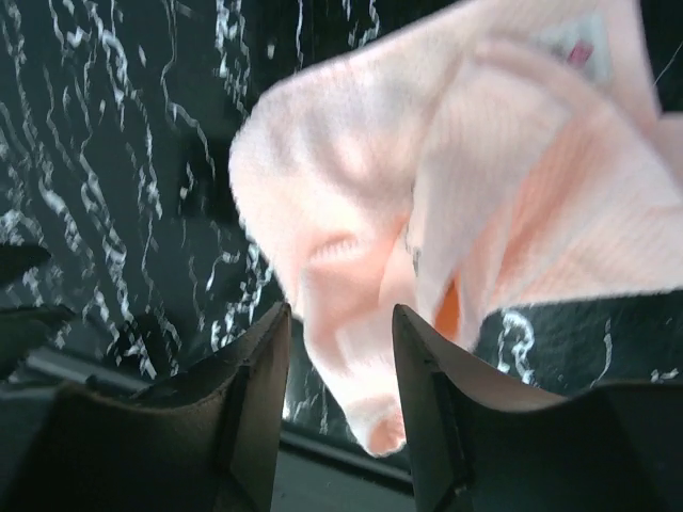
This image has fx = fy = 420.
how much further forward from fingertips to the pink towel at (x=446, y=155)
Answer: About 8.8 cm.
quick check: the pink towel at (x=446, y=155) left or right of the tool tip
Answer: Right.
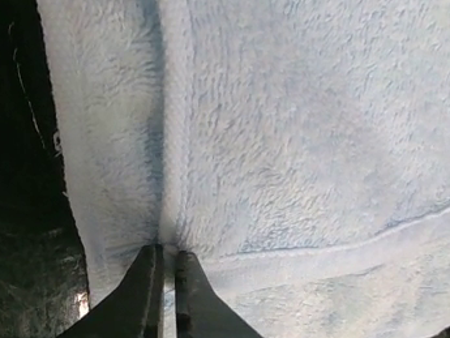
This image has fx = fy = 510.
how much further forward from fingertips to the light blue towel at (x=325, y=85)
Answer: About 3.4 cm.
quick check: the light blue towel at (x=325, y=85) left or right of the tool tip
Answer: Right.
